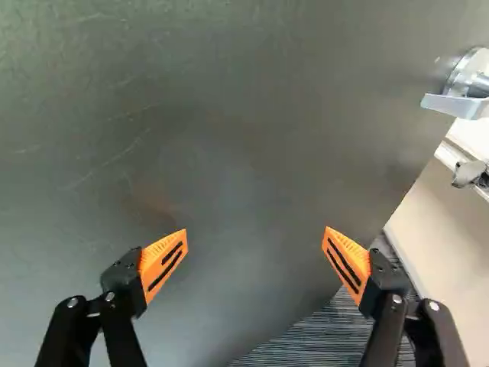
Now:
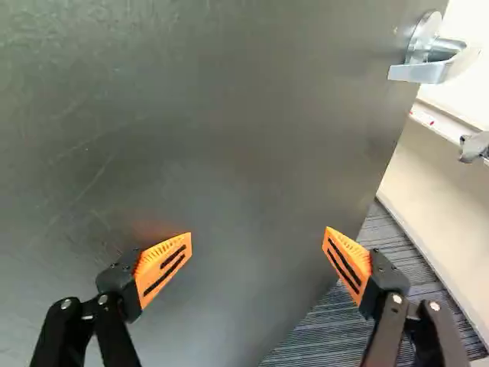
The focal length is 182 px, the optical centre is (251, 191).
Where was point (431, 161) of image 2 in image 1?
[429, 184]
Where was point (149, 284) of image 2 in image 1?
moved
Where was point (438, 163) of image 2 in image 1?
[435, 187]
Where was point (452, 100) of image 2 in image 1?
[455, 128]
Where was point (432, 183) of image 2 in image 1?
[427, 206]
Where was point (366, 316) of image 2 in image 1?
on the gripper
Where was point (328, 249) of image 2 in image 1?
on the gripper
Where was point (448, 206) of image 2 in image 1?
[439, 229]
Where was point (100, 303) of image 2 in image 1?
on the gripper
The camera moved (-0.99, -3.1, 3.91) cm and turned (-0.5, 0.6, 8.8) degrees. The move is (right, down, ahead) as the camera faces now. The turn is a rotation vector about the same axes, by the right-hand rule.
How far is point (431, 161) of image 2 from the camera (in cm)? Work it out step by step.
In image 1: (429, 184)
Lens distortion: small
With the camera's turn undone = (429, 184) rotated by (0.5, -0.6, -8.8) degrees = (422, 156)
Disparity in x = 422 - 431 = -9 px, too small to triangulate
Depth: about 89.6 cm
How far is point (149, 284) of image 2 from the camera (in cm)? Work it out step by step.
In image 1: it moved, so can't triangulate
Depth: about 12.6 cm
